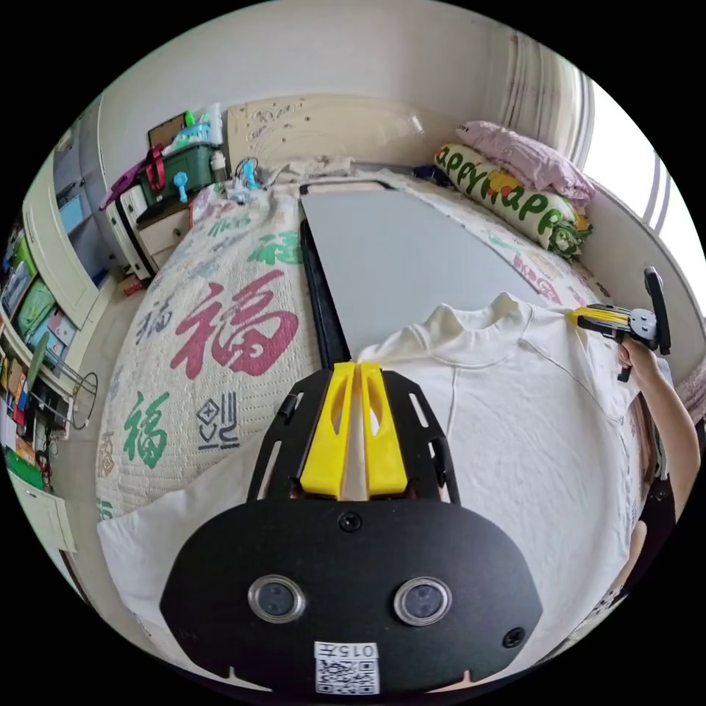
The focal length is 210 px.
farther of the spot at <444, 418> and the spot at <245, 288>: spot at <245, 288>
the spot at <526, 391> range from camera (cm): 32.3
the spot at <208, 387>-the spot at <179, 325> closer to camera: spot at <208, 387>
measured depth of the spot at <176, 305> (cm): 45.9
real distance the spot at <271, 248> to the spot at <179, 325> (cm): 38.6
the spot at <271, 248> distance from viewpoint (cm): 60.6
